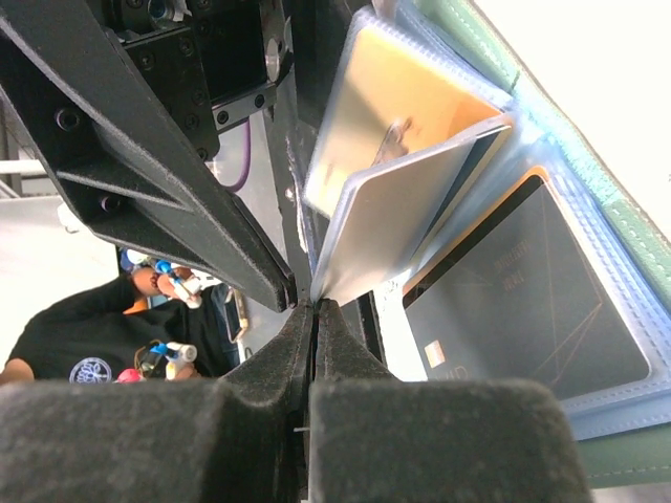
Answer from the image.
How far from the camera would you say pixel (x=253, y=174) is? ~45.1 centimeters
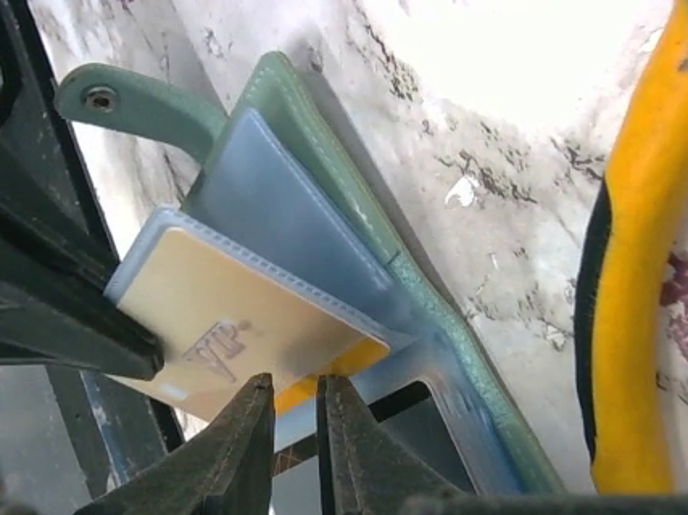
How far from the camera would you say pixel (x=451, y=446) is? ~14.0 centimeters
